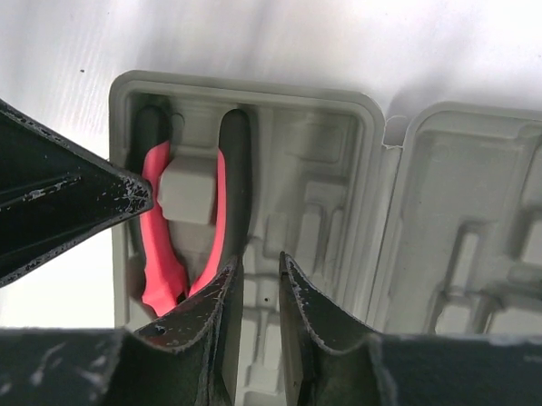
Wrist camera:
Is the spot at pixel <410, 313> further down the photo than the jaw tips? Yes.
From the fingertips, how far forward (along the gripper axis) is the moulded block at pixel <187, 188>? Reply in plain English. The remaining forward travel before the fingers are even with the moulded block at pixel <187, 188> is 4.1 cm.
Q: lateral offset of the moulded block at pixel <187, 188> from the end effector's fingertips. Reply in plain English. To line the gripper up with the moulded block at pixel <187, 188>, it needs to move 3.7 cm left.
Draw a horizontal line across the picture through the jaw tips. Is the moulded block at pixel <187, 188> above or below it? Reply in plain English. The moulded block at pixel <187, 188> appears above the jaw tips in the picture.
